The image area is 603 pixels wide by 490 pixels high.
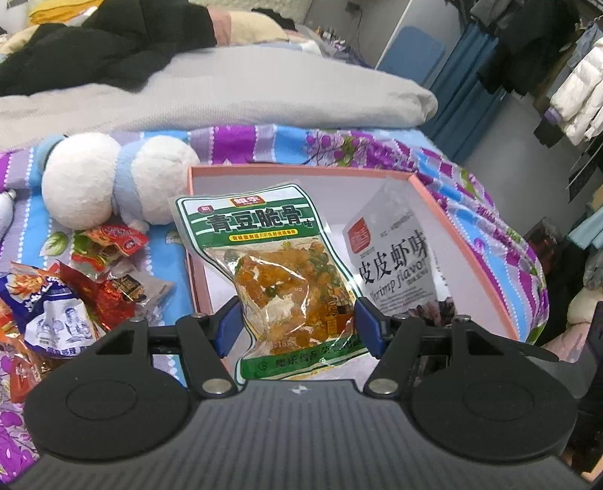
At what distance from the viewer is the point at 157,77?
49.1 cm

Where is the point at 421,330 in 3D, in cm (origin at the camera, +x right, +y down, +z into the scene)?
(4.2, 3.3, 9.0)

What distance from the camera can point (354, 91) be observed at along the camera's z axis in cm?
71.4

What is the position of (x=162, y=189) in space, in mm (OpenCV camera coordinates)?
(-157, -55, 289)

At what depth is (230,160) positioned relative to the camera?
45.3 cm

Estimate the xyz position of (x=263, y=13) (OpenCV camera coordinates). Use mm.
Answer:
(-195, -1142, 1093)

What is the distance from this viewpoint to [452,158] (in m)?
2.104

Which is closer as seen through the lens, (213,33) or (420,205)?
(420,205)

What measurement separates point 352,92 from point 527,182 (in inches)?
73.73

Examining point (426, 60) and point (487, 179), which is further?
point (487, 179)

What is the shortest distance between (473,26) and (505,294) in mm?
2204

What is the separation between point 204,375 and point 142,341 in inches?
1.07

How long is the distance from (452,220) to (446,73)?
6.697 feet

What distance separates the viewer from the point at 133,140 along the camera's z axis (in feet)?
1.169

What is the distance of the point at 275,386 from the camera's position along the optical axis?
6.1 cm

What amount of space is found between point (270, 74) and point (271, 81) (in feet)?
0.140

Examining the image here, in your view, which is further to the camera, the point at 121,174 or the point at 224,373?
the point at 121,174

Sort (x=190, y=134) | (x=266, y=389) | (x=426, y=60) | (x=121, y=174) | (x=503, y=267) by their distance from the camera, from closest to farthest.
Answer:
(x=266, y=389)
(x=121, y=174)
(x=190, y=134)
(x=503, y=267)
(x=426, y=60)

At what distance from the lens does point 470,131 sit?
6.145ft

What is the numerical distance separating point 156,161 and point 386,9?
195.9cm

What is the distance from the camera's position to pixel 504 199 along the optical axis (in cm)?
185.5

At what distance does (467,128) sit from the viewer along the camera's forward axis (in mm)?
1888

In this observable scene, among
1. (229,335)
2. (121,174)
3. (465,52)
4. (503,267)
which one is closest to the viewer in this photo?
(229,335)
